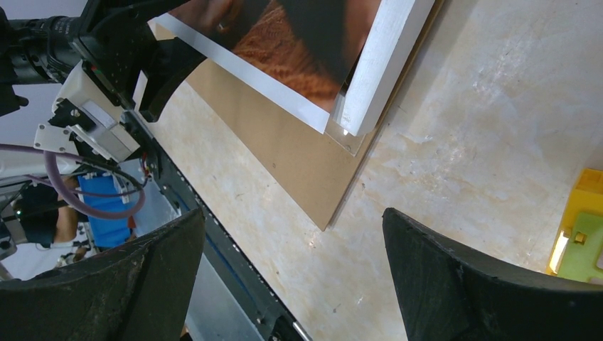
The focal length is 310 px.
Query: With 0.08 m more along my pointing direction, would I still be short of the brown backing board at (x=311, y=165)? True or false?
Result: true
Query: Lateral offset, tool tip to the brown backing board at (x=311, y=165)?
Result: 0.013 m to the right
